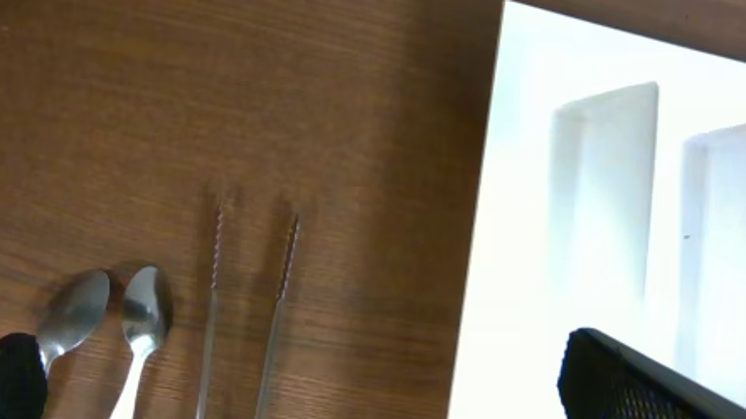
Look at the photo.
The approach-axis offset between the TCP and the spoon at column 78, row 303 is 14.1 centimetres.
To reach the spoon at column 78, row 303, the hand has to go left.
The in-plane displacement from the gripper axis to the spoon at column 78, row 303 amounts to 11.3 centimetres left and 10.7 centimetres down.
